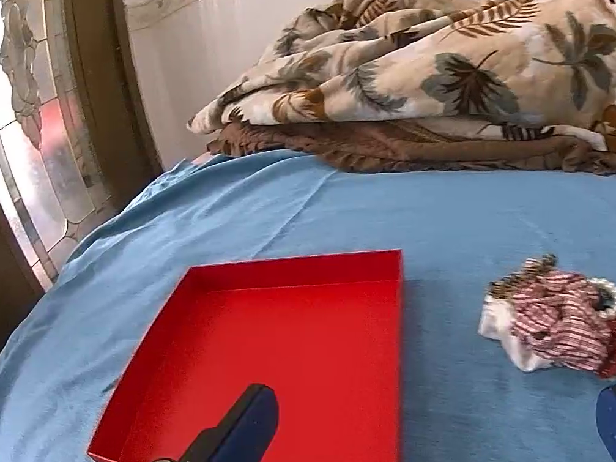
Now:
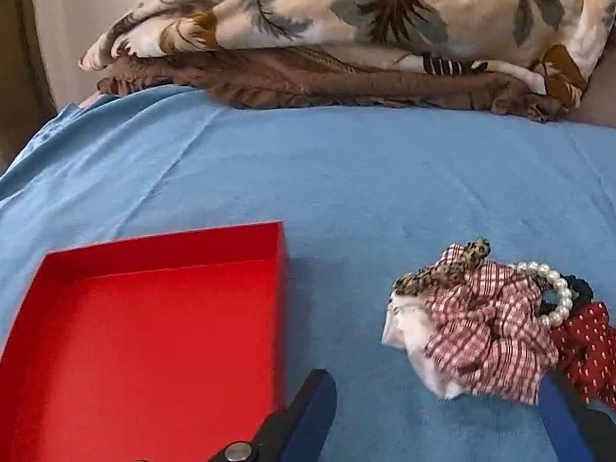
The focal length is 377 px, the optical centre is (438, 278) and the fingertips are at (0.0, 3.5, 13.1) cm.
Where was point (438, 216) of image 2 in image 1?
[519, 251]
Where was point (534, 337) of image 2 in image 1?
[591, 317]
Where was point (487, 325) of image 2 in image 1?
[555, 308]
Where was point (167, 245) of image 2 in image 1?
[303, 265]
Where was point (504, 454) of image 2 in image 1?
[570, 412]
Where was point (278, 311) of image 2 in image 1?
[401, 311]
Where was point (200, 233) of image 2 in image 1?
[333, 257]
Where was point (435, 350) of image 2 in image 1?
[516, 323]
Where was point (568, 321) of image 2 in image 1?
out of view
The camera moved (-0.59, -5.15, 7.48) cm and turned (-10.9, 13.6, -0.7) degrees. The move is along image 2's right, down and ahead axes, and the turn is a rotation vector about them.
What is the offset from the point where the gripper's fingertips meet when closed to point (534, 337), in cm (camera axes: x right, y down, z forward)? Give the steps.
In image 1: (591, 317)
Lens distortion: small
Corrected for the turn = (591, 317) rotated by (10.9, -13.6, 0.7) degrees = (494, 246)
Parallax in y = 246 - 337 = -91 px
Pixels from centre = 246 - 278 = -32 px
Depth = (focal length * move down - pixels from centre * move ahead) / parallax = (377 * (-5.15) - (-32) * 7.48) / (-91) = (-1941.55 - (-239.36)) / (-91) = -1702.19 / (-91) = 18.7 cm
Right of the camera: about 4.9 cm
Down from the camera: about 3.0 cm
From the fingertips = (right, down, depth) - fingertips = (4.9, 3.0, 18.7) - (0.0, 3.5, 13.1) = (4.9, -0.5, 5.6) cm
Is that point where the fingertips would close? no
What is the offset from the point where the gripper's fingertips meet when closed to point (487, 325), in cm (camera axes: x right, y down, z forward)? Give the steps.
In image 1: (555, 308)
Lens distortion: small
Corrected for the turn = (555, 308) rotated by (10.9, -13.6, 0.7) degrees = (462, 237)
Parallax in y = 237 - 325 = -88 px
Pixels from centre = 237 - 278 = -41 px
Depth = (focal length * move down - pixels from centre * move ahead) / parallax = (377 * (-5.15) - (-41) * 7.48) / (-88) = (-1941.55 - (-306.68)) / (-88) = -1634.87 / (-88) = 18.6 cm
Right of the camera = (x - centre x) * depth / focal length = (487 - 438) * 18.6 / 377 = 2.4 cm
Down from the camera = (y - centre y) * depth / focal length = (325 - 278) * 18.6 / 377 = 2.3 cm
From the fingertips = (right, down, depth) - fingertips = (2.4, 2.3, 18.6) - (0.0, 3.5, 13.1) = (2.4, -1.2, 5.5) cm
Is that point where the fingertips would close? no
